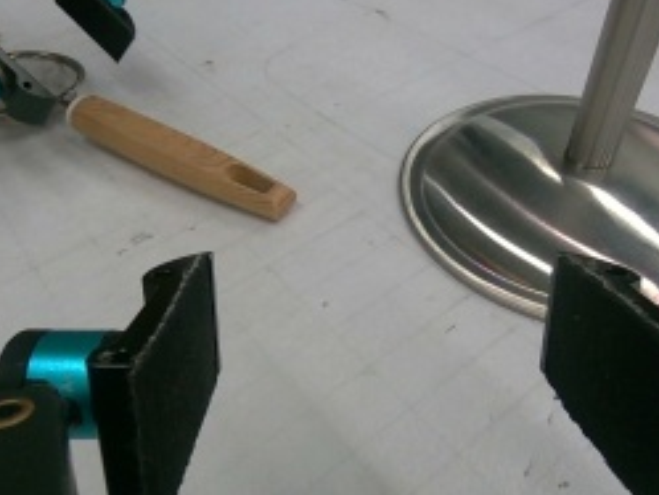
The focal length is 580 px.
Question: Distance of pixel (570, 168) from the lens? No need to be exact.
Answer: 235 mm

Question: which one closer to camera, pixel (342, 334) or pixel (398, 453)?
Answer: pixel (398, 453)

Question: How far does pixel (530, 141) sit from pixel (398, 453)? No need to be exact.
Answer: 159 mm

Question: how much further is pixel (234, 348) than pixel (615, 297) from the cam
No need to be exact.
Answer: 109 mm

